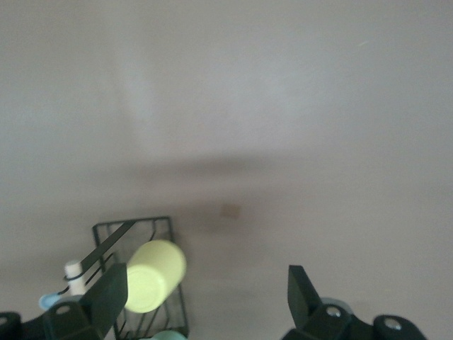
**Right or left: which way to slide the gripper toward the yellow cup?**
left

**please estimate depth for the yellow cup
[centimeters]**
~32.1 centimetres

